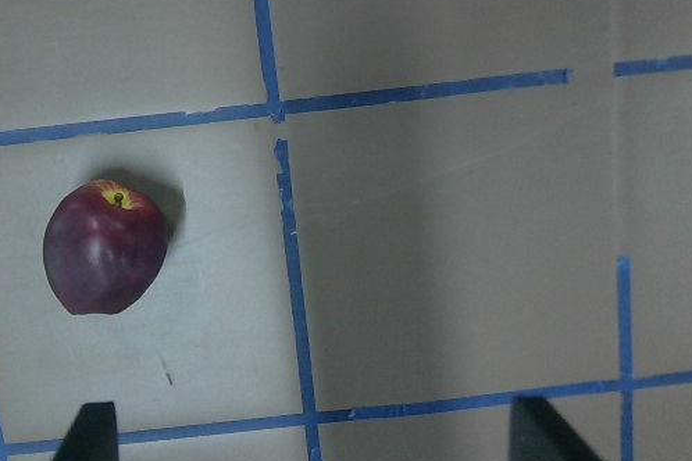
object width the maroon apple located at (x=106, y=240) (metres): 0.076
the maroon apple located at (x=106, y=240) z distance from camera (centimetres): 39.7
